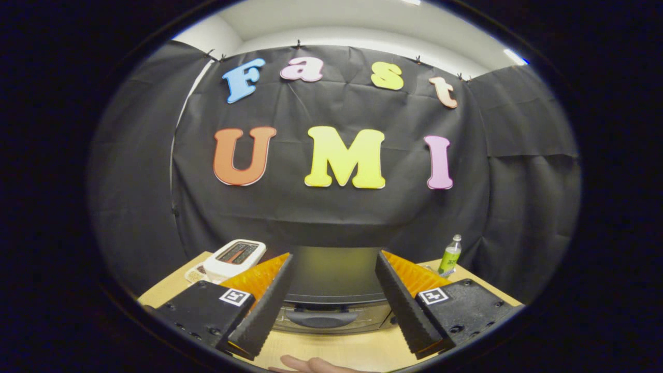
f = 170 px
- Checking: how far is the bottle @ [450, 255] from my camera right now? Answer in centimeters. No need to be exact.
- 42 cm, roughly.
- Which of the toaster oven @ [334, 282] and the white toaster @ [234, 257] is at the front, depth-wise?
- The toaster oven is the nearer one.
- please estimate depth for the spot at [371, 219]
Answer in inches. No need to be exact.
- 27 in, roughly.
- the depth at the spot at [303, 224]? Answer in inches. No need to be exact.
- Close to 26 in.
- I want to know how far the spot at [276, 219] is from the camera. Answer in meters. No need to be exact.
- 0.66 m from the camera.
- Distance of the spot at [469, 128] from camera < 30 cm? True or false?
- False.
